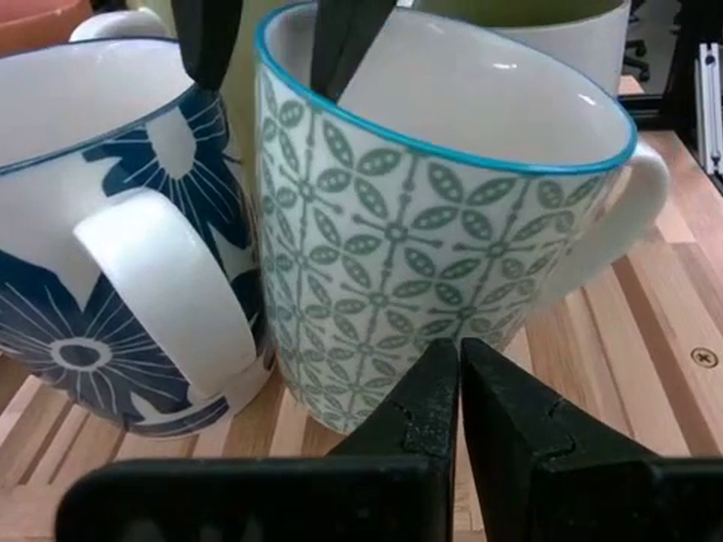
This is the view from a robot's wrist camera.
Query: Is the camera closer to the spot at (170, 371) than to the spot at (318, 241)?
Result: No
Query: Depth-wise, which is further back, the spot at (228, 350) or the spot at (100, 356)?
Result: spot at (100, 356)
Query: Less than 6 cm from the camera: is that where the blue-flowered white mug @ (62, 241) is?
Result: No
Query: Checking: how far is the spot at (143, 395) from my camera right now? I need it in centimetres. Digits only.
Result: 14.5
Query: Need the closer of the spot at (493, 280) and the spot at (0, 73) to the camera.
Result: spot at (493, 280)
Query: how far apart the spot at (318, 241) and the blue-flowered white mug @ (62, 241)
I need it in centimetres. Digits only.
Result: 5.1
